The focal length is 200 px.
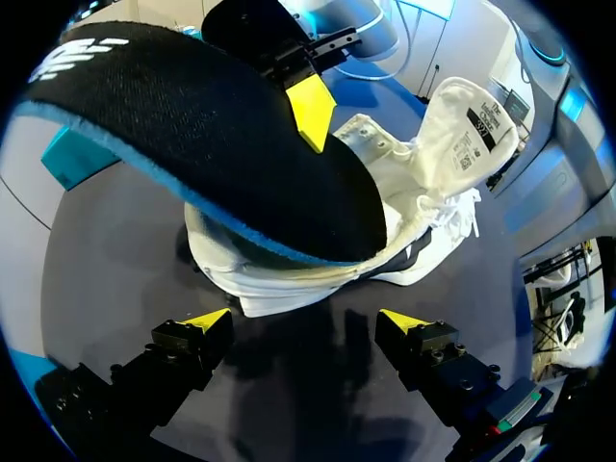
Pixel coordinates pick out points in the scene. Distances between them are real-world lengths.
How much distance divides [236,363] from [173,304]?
0.085 m

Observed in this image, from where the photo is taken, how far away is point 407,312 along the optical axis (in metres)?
0.176

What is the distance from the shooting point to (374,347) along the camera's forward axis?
16.1cm

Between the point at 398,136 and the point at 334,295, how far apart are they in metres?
0.287

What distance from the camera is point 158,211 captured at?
208mm

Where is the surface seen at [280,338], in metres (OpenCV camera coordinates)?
(-0.023, 0.090, 0.162)

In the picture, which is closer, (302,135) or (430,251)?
(302,135)

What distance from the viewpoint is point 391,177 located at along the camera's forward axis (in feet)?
0.496

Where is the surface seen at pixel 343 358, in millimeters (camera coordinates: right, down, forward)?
(33, 110, 157)

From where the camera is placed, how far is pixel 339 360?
15.6cm

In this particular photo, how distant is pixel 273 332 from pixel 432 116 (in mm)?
214

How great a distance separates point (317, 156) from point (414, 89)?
253.6 cm

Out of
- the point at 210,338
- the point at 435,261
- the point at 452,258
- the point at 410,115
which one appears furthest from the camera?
the point at 410,115

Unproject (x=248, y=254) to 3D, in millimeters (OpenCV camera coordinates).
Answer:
(-28, 9, 97)

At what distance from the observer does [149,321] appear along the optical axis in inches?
6.02

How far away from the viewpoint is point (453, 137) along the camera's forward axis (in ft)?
0.336

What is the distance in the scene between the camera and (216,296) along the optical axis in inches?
6.82

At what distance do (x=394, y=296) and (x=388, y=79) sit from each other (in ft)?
1.990

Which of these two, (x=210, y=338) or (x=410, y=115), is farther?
(x=410, y=115)

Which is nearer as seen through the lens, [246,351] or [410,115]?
[246,351]

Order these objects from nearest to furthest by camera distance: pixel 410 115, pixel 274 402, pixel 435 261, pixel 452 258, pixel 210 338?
pixel 210 338 < pixel 274 402 < pixel 435 261 < pixel 452 258 < pixel 410 115

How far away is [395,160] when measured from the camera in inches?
5.29
